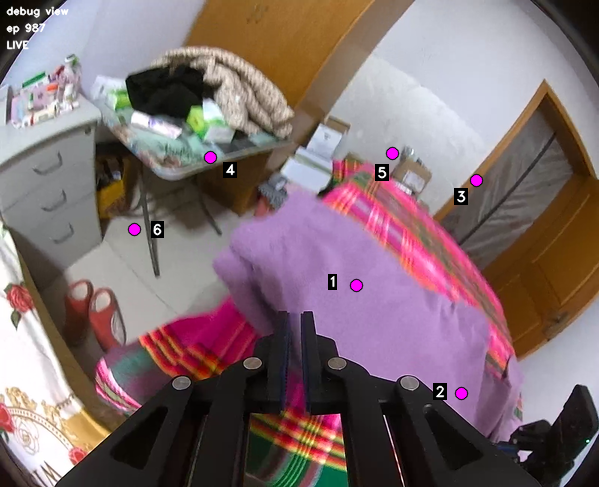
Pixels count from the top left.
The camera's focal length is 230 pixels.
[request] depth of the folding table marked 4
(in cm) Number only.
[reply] 48.4
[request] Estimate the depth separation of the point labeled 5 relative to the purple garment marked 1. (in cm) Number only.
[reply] 106.0
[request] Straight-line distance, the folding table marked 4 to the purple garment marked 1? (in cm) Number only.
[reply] 46.5
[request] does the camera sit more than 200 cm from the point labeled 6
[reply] No.
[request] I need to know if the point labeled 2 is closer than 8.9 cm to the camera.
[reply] No.
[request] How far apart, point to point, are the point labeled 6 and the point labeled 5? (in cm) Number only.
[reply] 149.8
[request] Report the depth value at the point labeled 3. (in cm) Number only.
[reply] 109.8
